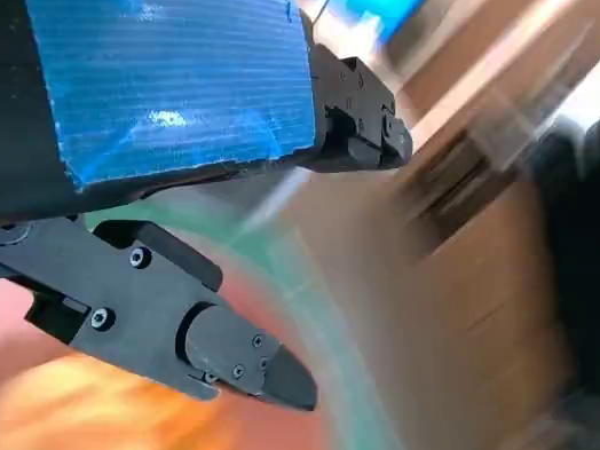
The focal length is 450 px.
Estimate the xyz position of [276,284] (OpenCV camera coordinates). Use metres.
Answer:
(-0.024, 0.063, 0.481)

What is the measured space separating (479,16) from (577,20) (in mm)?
560

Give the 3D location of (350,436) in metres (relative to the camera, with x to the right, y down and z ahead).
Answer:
(0.045, 0.188, 0.397)

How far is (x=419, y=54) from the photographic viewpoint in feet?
9.750

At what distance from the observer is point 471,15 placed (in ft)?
9.057

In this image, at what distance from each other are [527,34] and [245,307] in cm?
288.2

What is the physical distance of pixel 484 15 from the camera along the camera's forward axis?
2716mm

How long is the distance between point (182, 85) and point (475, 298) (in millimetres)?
2387

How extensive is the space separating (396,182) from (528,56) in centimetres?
107.2

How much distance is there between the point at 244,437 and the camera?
0.307 m

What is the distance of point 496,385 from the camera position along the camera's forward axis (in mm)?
2007

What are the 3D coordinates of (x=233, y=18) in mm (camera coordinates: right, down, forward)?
(-10, -31, 66)

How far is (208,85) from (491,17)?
3.146 m

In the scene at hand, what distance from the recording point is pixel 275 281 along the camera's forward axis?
485 mm

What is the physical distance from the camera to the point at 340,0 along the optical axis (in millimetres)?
1154

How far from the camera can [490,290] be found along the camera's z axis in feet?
7.225

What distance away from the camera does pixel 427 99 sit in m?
2.957
